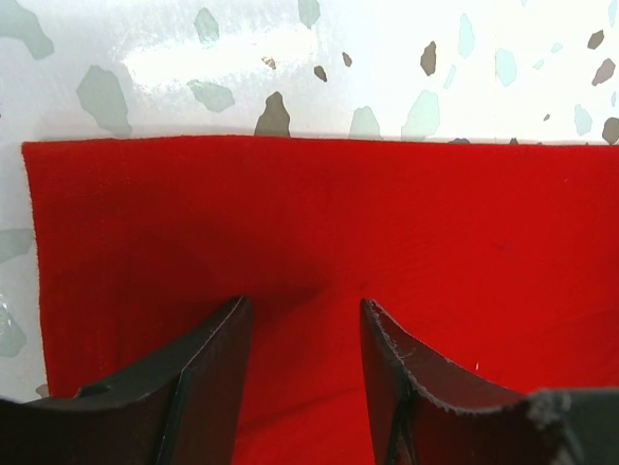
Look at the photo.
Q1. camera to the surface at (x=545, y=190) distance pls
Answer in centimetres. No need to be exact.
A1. 21

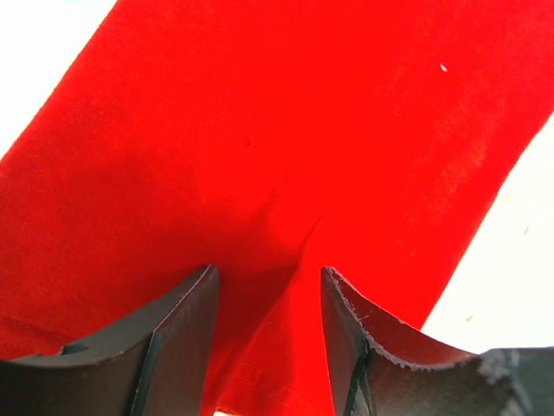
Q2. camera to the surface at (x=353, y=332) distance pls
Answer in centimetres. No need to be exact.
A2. 8

